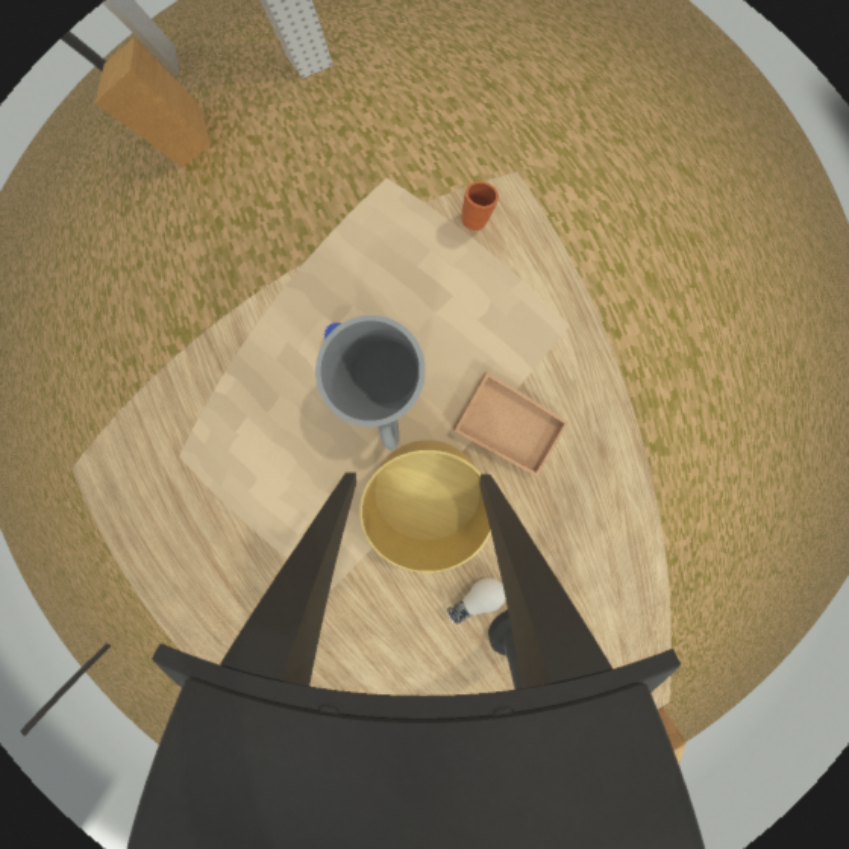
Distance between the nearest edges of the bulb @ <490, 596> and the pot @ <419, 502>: 66mm
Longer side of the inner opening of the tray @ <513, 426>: 99mm
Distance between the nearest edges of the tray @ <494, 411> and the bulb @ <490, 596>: 137mm
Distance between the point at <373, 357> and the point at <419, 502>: 166mm
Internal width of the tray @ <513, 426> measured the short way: 62mm
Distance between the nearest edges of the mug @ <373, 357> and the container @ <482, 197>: 143mm
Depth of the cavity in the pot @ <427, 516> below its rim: 60mm
